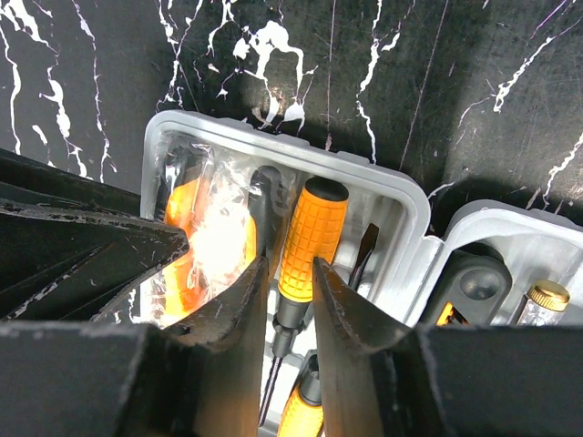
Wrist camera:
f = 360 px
Q: Relative to my gripper, is the orange screwdriver seen at [316, 225] on the left or the right? Tell me briefly.
A: Should be right.
Q: How far is the orange screwdriver seen at [316, 225] in front of your fingers, counting only the direction they point, in centimeters? A rough figure will do. Tell me briefly.
A: Approximately 1cm.
